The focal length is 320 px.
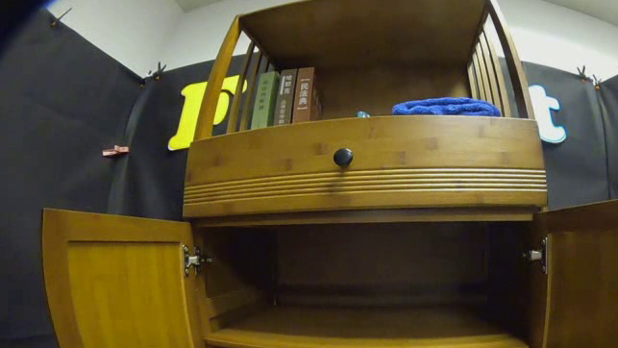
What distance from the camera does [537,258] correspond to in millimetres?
294

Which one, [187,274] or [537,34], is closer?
[187,274]

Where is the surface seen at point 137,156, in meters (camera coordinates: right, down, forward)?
(-0.695, -0.123, 1.110)

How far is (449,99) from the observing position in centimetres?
46.7

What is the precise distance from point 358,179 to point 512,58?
1.243ft

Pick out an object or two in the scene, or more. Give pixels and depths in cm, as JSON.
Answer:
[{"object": "drawer", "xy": [363, 163], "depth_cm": 39.7}, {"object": "double-door shoe cabinet", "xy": [363, 293], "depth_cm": 69.5}, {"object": "folded blue cloth", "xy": [445, 108], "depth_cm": 45.9}]

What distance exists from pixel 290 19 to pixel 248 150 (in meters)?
0.468

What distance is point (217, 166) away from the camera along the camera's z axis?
470 mm

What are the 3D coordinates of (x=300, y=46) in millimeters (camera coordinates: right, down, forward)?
(-48, -410, 810)

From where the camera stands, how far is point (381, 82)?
86.3 centimetres

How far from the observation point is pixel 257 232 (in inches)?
27.23

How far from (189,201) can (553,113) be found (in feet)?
3.912

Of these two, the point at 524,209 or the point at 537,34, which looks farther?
the point at 537,34

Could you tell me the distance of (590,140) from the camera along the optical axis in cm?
79.4

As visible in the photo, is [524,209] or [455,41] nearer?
[524,209]

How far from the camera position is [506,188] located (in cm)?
32.7

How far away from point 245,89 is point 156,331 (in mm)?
661

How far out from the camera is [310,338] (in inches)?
16.49
